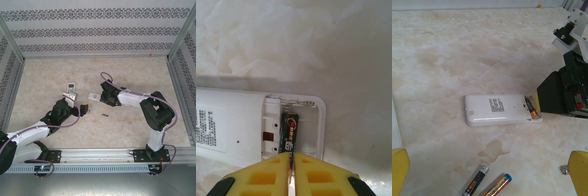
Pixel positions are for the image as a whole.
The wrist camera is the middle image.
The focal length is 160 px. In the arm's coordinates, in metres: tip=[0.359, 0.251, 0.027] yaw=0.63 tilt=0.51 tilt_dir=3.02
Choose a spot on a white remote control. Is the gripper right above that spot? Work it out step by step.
White remote control: at (222, 124)
Going straight down, the gripper lands at: (301, 149)
Gap right in the picture ≈ -0.051 m
Gap up in the picture ≈ 0.017 m
Picture right, in the arm's axes = (cos(yaw), sin(yaw)) = (cos(0.63), sin(0.63)) = (0.808, 0.589)
Picture up, in the arm's axes = (-sin(yaw), cos(yaw)) = (-0.589, 0.808)
Move = gap right · picture right + gap up · picture up = -0.051 · (0.808, 0.589) + 0.017 · (-0.589, 0.808) = (-0.051, -0.016) m
Goal = tip + move = (0.359, 0.251) + (-0.051, -0.016) = (0.308, 0.235) m
Length of the move = √((-0.051)² + (-0.016)²) = 0.053 m
Lined up (within 0.02 m)? 0.053 ≥ 0.02, so no
